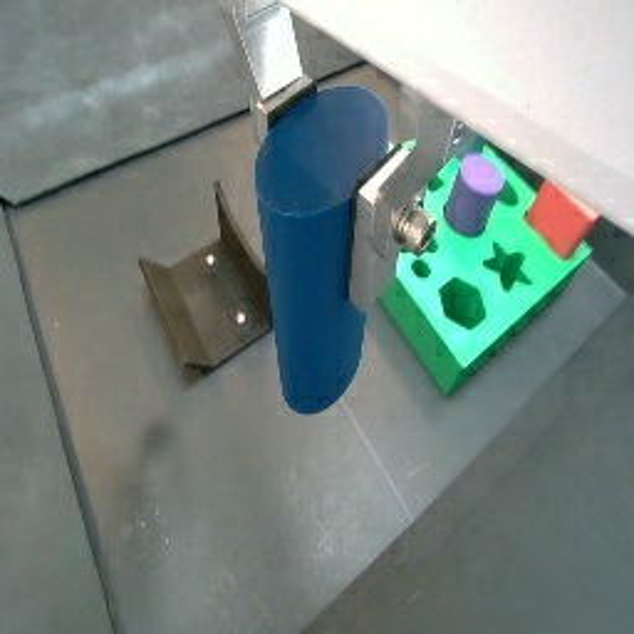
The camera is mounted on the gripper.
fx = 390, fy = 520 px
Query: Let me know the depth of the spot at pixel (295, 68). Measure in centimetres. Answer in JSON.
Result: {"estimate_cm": 12.9}
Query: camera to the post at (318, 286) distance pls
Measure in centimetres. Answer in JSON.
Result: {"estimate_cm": 12.7}
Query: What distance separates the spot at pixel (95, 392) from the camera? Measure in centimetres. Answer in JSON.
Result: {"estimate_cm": 39.6}
